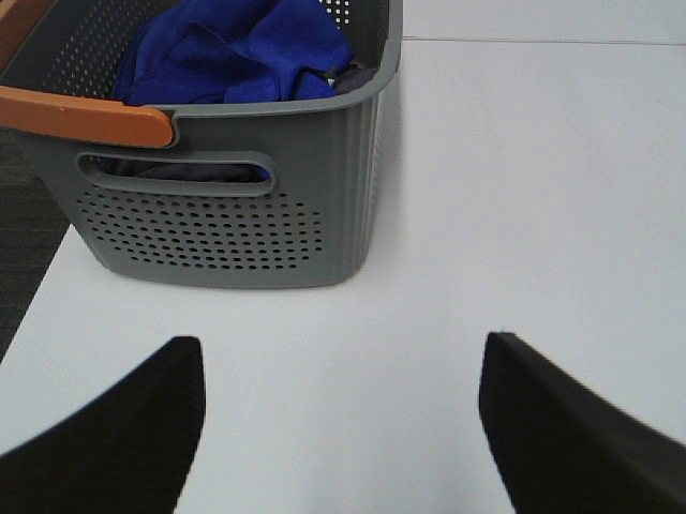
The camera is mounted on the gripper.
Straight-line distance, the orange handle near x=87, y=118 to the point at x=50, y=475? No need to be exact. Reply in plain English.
0.26 m or so.
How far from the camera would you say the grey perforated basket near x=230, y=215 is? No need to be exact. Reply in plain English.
It's 0.35 m away.
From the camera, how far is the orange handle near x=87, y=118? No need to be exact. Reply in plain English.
I'd say 0.28 m.
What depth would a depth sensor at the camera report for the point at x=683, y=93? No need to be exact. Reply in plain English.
It's roughly 0.60 m from the lens.
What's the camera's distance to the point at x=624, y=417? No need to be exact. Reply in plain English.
The point at x=624, y=417 sits about 0.08 m away.
